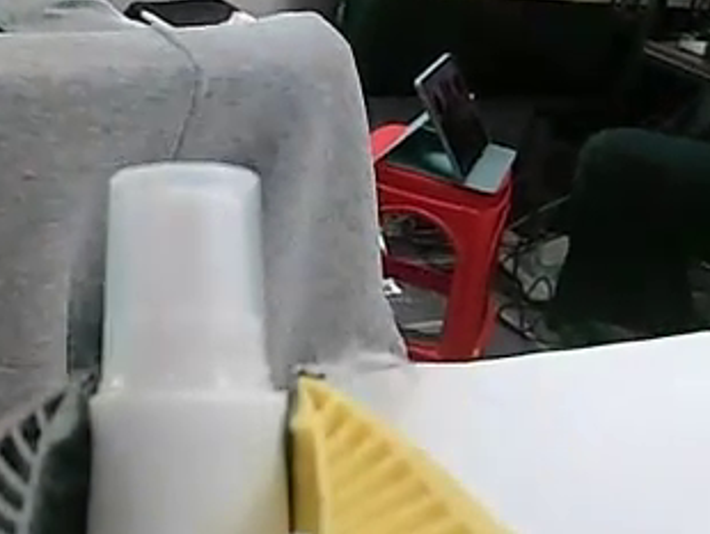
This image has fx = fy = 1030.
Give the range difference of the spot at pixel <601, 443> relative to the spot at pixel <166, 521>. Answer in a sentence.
It's 45.1 centimeters farther away.
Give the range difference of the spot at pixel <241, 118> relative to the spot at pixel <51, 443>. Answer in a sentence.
It's 37.0 centimeters farther away.
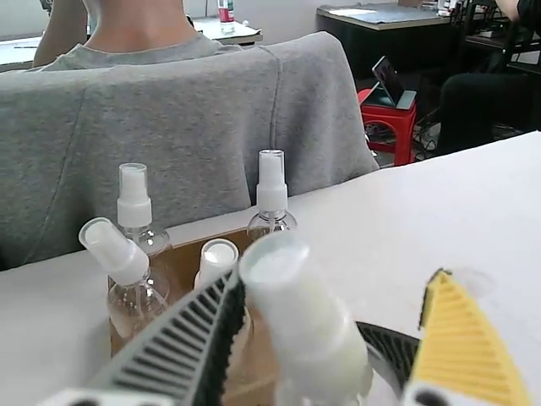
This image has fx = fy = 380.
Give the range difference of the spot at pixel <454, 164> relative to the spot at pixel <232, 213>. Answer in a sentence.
It's 9.8 centimeters farther away.
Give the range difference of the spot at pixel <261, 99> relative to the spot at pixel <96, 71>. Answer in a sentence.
It's 6.4 centimeters farther away.
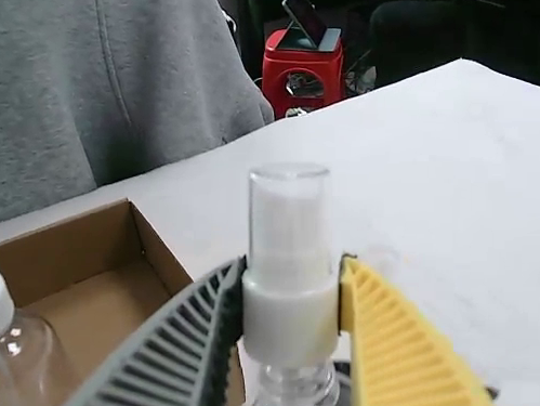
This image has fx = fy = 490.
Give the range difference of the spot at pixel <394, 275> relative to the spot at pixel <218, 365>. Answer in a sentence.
It's 26.8 centimeters farther away.
